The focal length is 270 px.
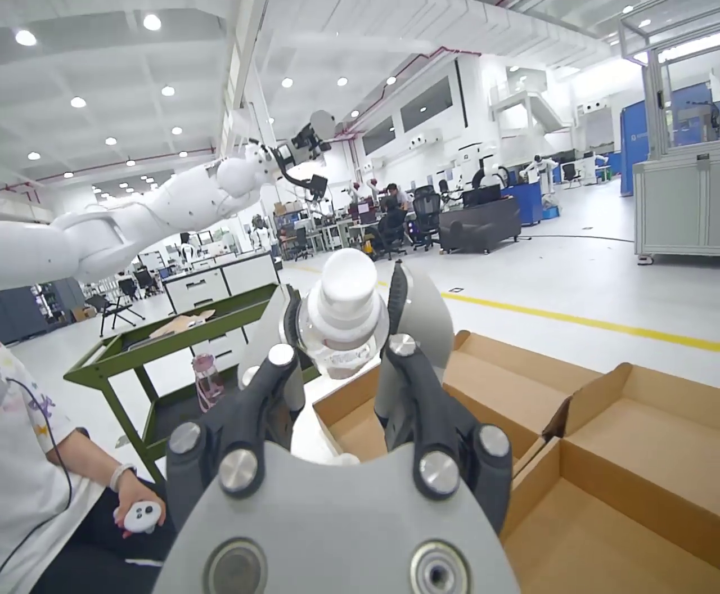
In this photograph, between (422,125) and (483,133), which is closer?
(483,133)

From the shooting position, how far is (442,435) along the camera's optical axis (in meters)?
0.07

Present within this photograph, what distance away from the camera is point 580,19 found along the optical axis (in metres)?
4.01

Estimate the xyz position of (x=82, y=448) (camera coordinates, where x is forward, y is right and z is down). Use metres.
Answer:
(0.579, -0.630, 0.380)

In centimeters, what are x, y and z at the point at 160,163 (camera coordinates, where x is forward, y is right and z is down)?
(685.3, -501.3, -321.1)

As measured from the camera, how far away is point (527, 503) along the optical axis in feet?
1.00

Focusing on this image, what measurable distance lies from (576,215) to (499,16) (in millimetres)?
3201

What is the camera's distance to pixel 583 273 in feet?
6.94

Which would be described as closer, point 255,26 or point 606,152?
point 255,26

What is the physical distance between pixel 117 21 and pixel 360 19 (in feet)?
10.21

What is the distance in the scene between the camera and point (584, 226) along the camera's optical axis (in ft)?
10.66

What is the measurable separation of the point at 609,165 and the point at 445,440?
288.08 inches

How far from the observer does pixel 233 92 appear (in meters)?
4.73

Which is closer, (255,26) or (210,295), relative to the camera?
(210,295)

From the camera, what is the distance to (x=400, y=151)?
259.57 inches

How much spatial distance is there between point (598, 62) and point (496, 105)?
7.290 ft

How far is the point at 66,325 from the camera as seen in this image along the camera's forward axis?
15.479 feet
